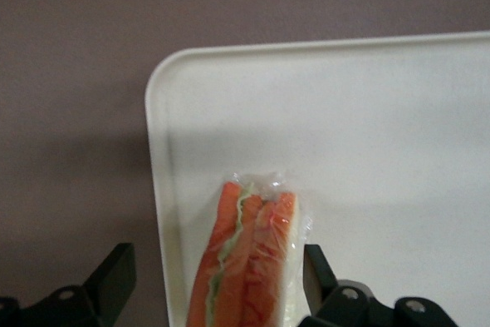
(1) To get the tool pointing straight at the tray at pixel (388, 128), which way do I go and by how much in mm?
Solution: 111 mm right, 56 mm up.
(2) The tray — how far ahead of the fingertips along the approach axis in mm?
Solution: Approx. 69 mm.
